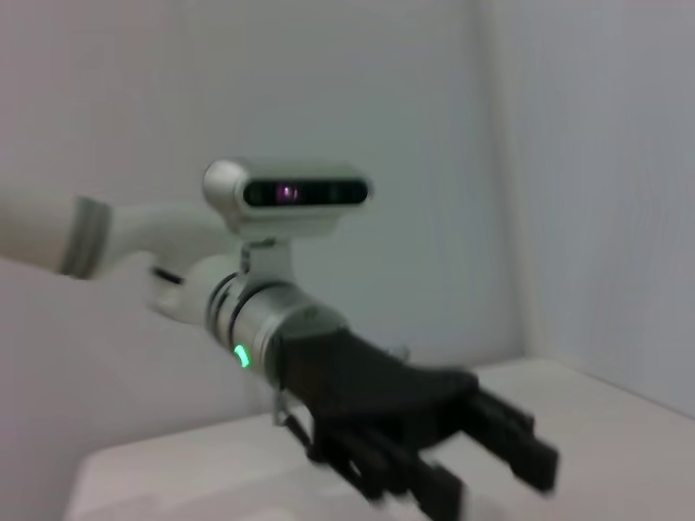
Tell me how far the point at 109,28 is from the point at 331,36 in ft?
0.778

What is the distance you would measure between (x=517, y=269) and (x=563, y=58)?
0.878 ft

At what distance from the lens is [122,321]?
2.385 ft

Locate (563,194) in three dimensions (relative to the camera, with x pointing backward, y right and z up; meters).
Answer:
(-0.743, 0.234, 0.076)

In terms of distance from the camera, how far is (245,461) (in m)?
0.653

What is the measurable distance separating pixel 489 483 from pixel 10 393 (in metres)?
0.510

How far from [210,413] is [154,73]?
1.259 feet

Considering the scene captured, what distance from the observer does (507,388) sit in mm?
730

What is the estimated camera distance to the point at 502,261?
0.845 m

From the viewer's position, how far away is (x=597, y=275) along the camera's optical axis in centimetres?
71.2

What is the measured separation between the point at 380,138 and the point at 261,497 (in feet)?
1.395

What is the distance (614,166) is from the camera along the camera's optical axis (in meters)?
0.660

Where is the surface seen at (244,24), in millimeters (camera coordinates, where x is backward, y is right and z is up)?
(-721, -120, 259)

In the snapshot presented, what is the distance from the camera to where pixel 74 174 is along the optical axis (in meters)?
0.693

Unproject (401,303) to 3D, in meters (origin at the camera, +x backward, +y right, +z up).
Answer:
(-0.823, 0.058, -0.052)

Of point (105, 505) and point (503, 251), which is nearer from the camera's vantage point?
point (105, 505)

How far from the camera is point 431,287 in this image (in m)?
0.831

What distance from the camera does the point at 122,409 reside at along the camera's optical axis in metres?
0.741

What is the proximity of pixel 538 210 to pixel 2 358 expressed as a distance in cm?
62.2
